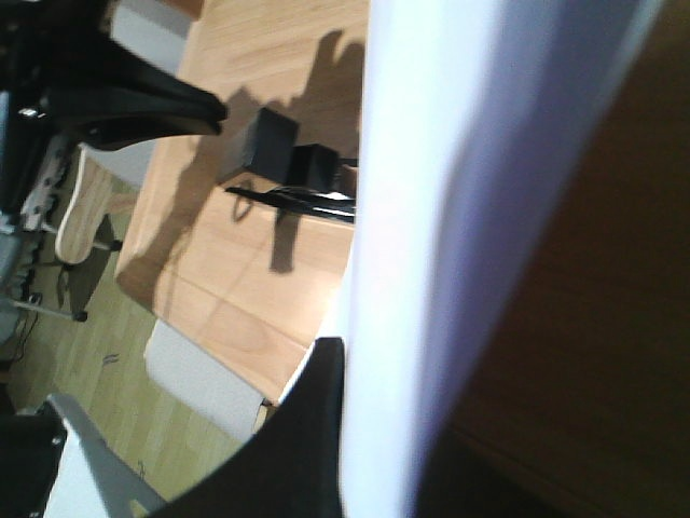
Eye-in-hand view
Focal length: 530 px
Operator: What's nearer the camera in this picture, point [155, 448] or point [202, 389]?
[a] point [202, 389]
[b] point [155, 448]
Robot: a
Operator: Please report the distance between the lens and point [428, 85].
[a] 10.7 cm
[b] 2.9 cm
[c] 5.6 cm
Robot: a
Operator: In terms of depth, which comes first from the camera: point [513, 485] or point [562, 284]?
[a] point [513, 485]
[b] point [562, 284]
Robot: a
